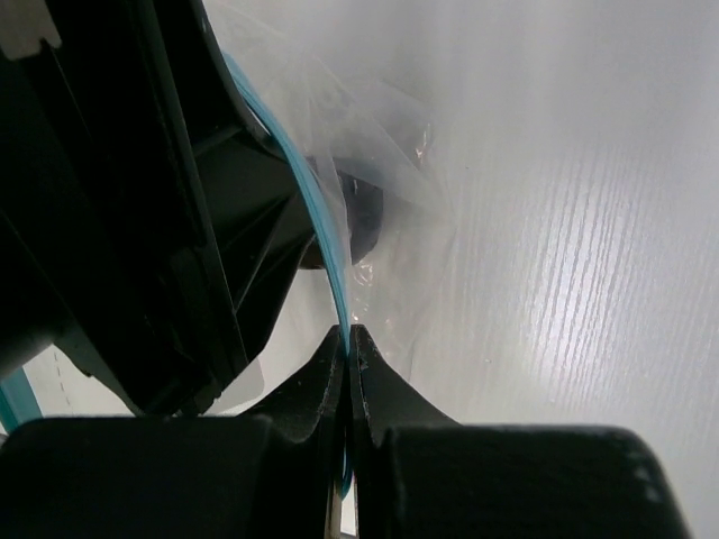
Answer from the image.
Of the spot at pixel x=162, y=88 and the spot at pixel x=666, y=322, which lies nearer to the camera?
A) the spot at pixel x=162, y=88
B) the spot at pixel x=666, y=322
=> A
Work out whether the spot at pixel x=454, y=400 or the spot at pixel x=673, y=74 is the more distant one.
A) the spot at pixel x=454, y=400
B) the spot at pixel x=673, y=74
=> A
distance camera the spot at pixel x=644, y=148
A) 197 millimeters
B) 102 millimeters
=> A
Looking at this photo, what's the depth of the spot at pixel x=212, y=398?
A) 349 millimeters
B) 104 millimeters
C) 191 millimeters
=> B
Tell me the distance from the viewpoint to the spot at pixel x=592, y=216.
A) 108 millimeters
B) 208 millimeters
=> B
